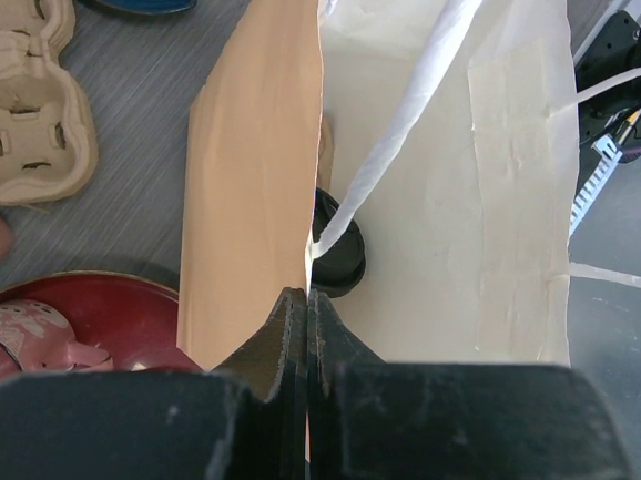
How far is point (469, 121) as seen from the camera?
0.24 metres

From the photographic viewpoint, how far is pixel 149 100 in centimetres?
39.6

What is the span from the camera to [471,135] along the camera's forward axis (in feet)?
0.79

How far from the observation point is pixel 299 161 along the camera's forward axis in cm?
13.7

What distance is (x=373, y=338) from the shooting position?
0.900 ft

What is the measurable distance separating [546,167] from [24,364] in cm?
32.3

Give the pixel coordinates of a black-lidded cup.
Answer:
(339,256)

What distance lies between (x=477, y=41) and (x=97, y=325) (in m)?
0.36

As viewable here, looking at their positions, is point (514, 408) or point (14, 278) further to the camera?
point (14, 278)

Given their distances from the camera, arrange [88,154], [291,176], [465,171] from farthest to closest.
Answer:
[88,154], [465,171], [291,176]

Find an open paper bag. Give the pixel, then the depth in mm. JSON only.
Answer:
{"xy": [247, 173], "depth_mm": 187}

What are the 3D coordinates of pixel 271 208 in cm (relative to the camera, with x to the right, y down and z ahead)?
(-1.9, -1.2, 16.4)

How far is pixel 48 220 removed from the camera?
37.5cm

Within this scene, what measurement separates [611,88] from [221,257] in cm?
46.4

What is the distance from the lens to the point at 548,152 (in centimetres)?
21.2

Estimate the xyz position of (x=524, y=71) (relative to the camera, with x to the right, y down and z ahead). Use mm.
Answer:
(100, -83, 214)

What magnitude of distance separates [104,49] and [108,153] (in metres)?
0.09

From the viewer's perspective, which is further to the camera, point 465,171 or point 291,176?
point 465,171

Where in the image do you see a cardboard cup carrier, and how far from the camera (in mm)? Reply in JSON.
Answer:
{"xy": [20, 95], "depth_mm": 336}

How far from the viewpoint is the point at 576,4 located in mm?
514
